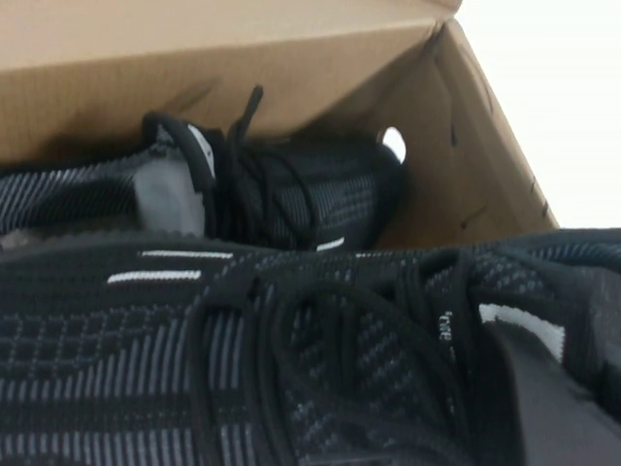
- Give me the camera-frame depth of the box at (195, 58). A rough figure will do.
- 26 centimetres
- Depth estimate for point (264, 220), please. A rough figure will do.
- 28 centimetres
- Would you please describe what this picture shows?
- A black, textured lace-up shoe with white accents is seen close up in front of an open cardboard box that holds another similar shoe.
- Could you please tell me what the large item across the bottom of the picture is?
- A black lace-up shoe
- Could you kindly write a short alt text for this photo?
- Two black lace-up shoes, one close to the camera and one inside an open cardboard box.
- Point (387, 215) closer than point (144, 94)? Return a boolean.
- False
